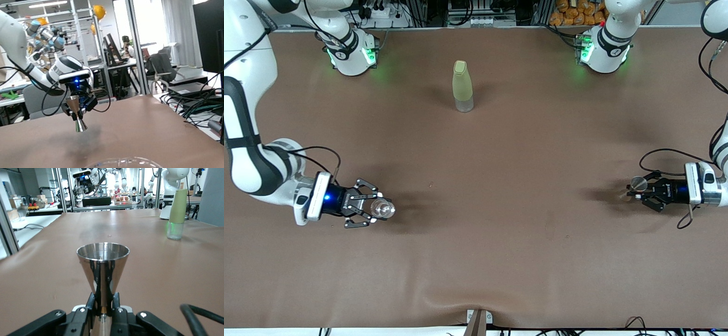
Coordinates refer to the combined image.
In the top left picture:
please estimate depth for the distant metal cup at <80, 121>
94.0 centimeters
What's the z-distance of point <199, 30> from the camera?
117.1 centimeters
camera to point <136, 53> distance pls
153.7 centimeters
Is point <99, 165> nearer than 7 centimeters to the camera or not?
no
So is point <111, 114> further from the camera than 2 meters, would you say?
no
